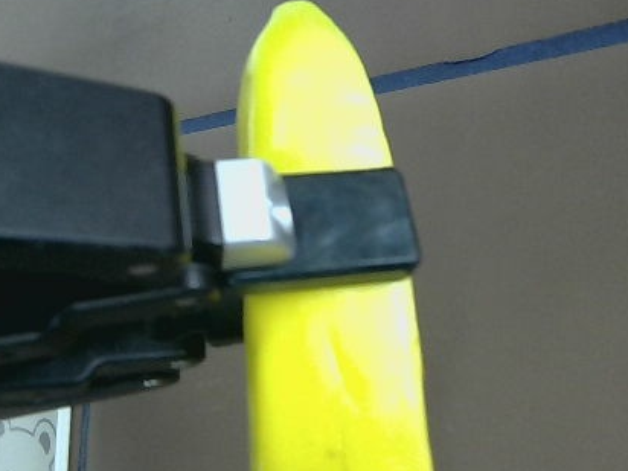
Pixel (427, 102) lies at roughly 348 millimeters from the camera.
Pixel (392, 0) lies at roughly 366 millimeters from the camera.
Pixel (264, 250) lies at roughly 105 millimeters from the camera.
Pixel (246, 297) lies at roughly 114 millimeters from the camera.
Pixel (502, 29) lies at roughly 326 millimeters from the camera.
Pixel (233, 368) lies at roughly 418 millimeters from the camera.
